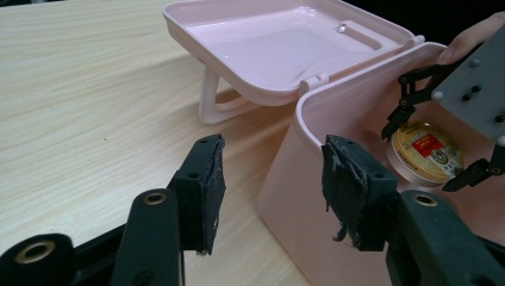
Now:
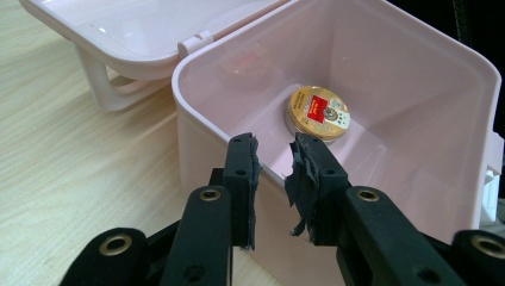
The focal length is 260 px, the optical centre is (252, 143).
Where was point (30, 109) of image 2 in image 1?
[144, 119]
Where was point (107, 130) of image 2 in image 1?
hidden
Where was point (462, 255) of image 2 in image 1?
on the gripper
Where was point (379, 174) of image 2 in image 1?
hidden
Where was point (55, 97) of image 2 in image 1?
[163, 111]
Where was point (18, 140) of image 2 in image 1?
[134, 143]
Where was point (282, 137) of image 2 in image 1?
hidden
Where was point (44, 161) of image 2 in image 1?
[153, 165]
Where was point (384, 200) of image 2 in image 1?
on the gripper
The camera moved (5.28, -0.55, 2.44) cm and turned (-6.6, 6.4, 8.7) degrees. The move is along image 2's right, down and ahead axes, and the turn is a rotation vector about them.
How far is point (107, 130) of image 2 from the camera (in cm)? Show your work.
In image 1: hidden, so can't triangulate
Estimated depth: about 24.0 cm
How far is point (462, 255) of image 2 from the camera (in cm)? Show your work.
In image 1: it moves with the camera, so can't triangulate
Estimated depth: about 5.8 cm
